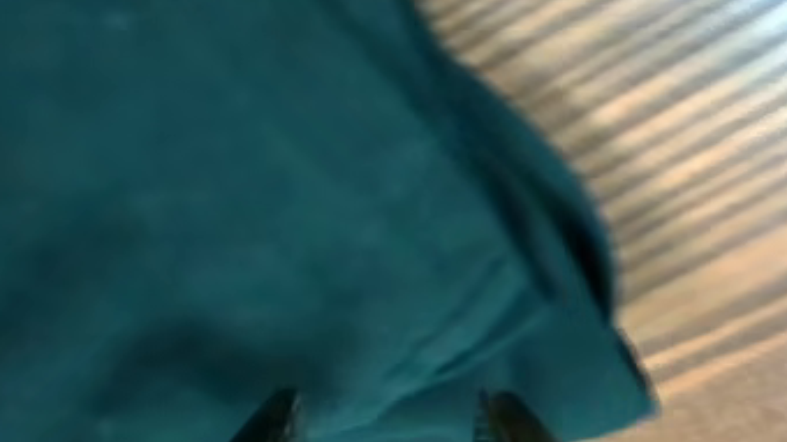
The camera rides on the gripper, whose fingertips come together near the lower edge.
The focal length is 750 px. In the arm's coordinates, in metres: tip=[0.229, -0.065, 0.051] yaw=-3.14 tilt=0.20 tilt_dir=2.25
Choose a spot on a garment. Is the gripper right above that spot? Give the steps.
Garment: pixel (107, 181)
Where the gripper would land: (372, 172)
Error right in the picture ≈ -0.049 m
Error up in the picture ≈ -0.001 m
Picture right, in the arm's axes = (cos(yaw), sin(yaw)) = (cos(-3.14), sin(-3.14)) = (-1.000, -0.002)
Picture up, in the arm's axes = (-sin(yaw), cos(yaw)) = (0.002, -1.000)
Move = error right × picture right + error up × picture up = -0.049 × (-1.000, -0.002) + (-0.001) × (0.002, -1.000) = (0.049, 0.001) m
Target = tip + move = (0.229, -0.065) + (0.049, 0.001) = (0.278, -0.064) m
Distance to move = √(0.049² + 0.001²) = 0.049 m
Lined up (within 0.02 m)? 0.049 ≥ 0.02, so no
